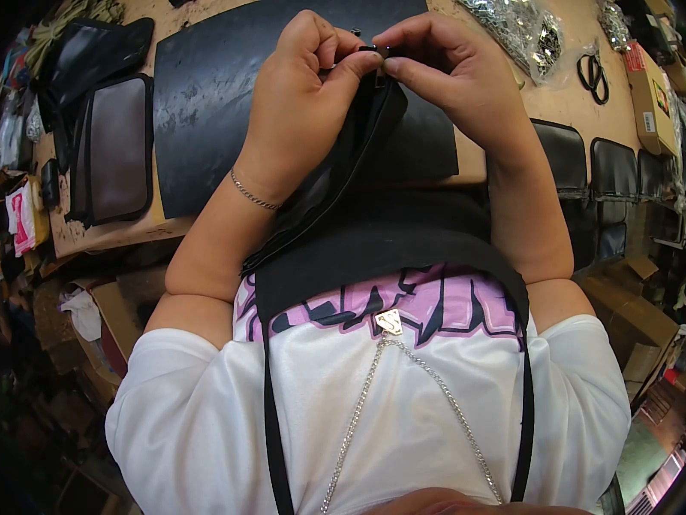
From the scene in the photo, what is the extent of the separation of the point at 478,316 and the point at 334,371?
0.106 m

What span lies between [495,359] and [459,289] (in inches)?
2.37

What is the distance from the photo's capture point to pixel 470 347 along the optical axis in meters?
0.160

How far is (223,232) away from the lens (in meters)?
0.201

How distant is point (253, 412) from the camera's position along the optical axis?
13.6 centimetres

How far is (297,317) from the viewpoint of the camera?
17.7 cm

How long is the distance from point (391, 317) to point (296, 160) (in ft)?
0.420

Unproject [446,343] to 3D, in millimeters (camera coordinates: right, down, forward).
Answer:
(69, 59, 162)

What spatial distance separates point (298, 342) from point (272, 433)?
62 mm

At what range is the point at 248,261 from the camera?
21.5 cm

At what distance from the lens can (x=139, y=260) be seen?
3.423 feet

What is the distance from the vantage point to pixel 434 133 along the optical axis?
0.928 feet

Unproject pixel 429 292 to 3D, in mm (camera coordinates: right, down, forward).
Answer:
(63, 26, 183)

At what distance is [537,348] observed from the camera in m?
0.162

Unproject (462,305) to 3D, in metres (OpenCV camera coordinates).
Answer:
(0.084, 0.034, 0.170)

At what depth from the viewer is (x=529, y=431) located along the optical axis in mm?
114

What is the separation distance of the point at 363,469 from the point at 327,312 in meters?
0.110

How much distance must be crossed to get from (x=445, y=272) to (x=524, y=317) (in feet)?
0.268
